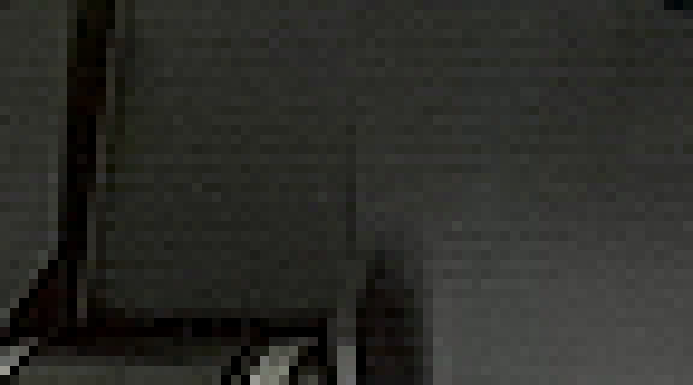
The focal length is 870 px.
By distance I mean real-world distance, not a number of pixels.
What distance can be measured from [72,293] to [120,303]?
0.031 meters

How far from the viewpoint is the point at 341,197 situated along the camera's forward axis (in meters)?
0.490

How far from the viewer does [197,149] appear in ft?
1.767

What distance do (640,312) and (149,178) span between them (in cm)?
29.4

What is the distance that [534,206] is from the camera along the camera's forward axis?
43.5 cm

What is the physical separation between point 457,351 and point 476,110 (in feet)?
0.392

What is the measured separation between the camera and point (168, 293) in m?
0.518

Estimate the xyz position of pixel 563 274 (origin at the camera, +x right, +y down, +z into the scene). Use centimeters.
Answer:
(10.1, 3.8, 42.9)

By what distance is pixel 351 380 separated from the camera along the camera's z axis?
404 mm

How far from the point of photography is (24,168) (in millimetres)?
537

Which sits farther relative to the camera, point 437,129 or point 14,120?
point 14,120

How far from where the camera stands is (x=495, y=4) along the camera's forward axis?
17.81 inches

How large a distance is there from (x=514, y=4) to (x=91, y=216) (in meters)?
0.288

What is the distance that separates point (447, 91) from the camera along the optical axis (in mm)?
451

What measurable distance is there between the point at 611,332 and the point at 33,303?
32.3 cm

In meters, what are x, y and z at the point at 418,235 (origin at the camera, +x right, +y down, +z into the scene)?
(0.035, 0.021, 0.442)

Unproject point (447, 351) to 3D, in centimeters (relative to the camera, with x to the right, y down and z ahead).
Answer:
(4.7, 7.6, 43.1)

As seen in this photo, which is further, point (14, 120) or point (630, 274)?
point (14, 120)

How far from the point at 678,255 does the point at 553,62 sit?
10.7cm

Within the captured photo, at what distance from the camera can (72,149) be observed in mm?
537
